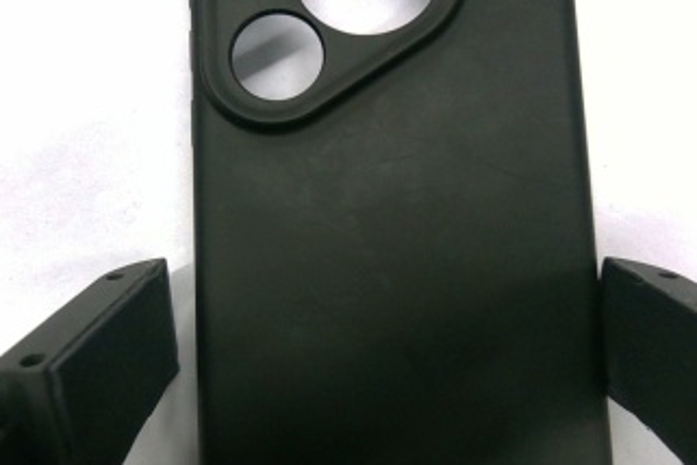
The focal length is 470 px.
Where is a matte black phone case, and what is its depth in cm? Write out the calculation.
Position in the image: (402, 385)
Edges: (198, 249), (591, 242)
Apparent span = √((591 − 198)² + (249 − 242)²) = 393 px
Physical span ≈ 7.1 cm
Depth = focal length × physical span ÷ apparent span = 470 × 7.1 ÷ 393 = 8.5 cm
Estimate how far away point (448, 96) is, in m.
0.084
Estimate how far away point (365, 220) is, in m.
0.083
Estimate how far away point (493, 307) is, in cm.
8.3
